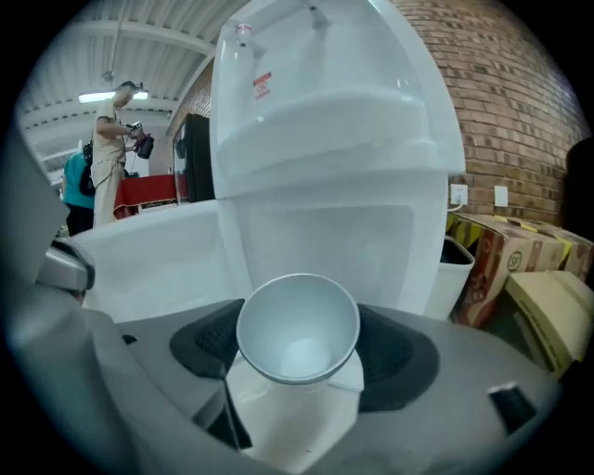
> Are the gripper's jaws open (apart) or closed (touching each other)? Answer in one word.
Open
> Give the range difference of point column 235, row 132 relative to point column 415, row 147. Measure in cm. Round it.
9 cm
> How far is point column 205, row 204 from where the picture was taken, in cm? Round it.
19 cm
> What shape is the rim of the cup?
round
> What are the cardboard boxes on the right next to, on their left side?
a white bin
